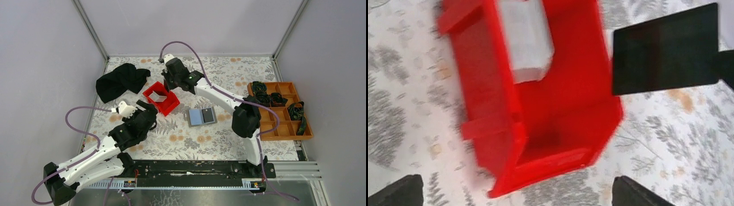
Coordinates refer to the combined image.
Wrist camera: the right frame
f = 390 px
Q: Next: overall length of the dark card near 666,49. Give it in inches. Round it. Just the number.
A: 3
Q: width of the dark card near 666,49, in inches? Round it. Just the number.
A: 2
